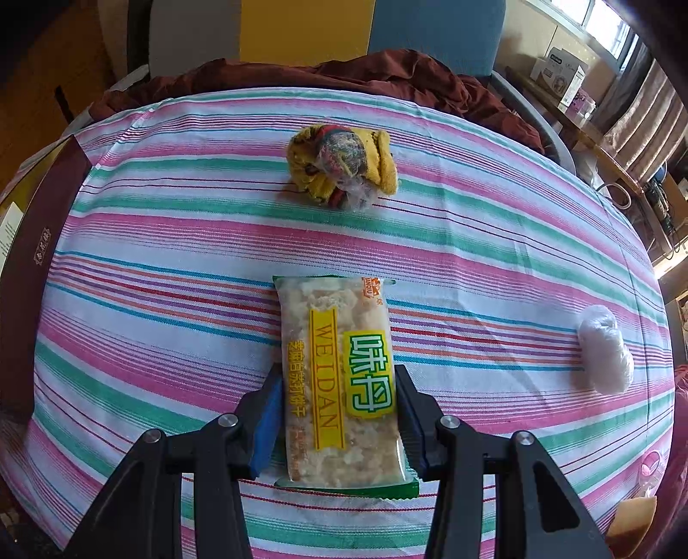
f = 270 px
The point at (237, 418) is how far from the camera? -> ~0.077 m
Guess how far the point at (346, 117) is from the lens. -> ~0.214 m
distance from camera to the point at (436, 139)? -> ~0.216 m
